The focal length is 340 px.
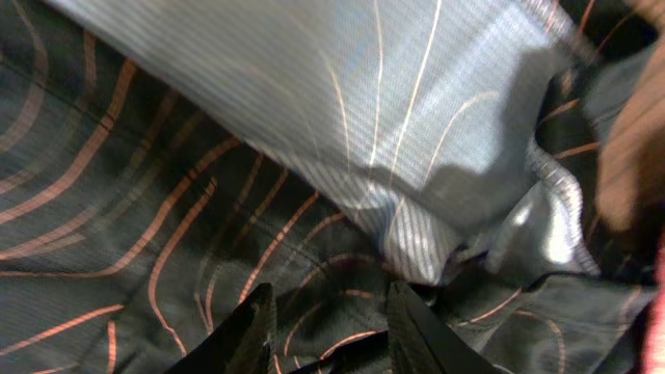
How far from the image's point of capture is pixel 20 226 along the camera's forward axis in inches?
4.12

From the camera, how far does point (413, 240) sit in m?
0.114

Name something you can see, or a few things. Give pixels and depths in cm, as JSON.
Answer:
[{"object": "lined fabric", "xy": [156, 208], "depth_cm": 10.6}]

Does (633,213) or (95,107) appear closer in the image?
(95,107)

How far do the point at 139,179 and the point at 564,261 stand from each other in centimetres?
13.2

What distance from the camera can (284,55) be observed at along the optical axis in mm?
93

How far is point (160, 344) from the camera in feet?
0.411

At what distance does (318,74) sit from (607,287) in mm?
111

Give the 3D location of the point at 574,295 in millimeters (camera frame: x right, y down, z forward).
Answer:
(76, 34, 104)

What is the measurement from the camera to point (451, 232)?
117 millimetres

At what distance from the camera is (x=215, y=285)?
0.378ft

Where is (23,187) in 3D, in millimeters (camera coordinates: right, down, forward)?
(-92, 1, 100)

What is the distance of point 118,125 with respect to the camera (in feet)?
0.315

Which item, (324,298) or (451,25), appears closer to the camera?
(451,25)

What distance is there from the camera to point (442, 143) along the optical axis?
0.349 ft

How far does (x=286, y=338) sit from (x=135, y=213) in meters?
0.065

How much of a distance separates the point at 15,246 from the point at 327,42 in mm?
117
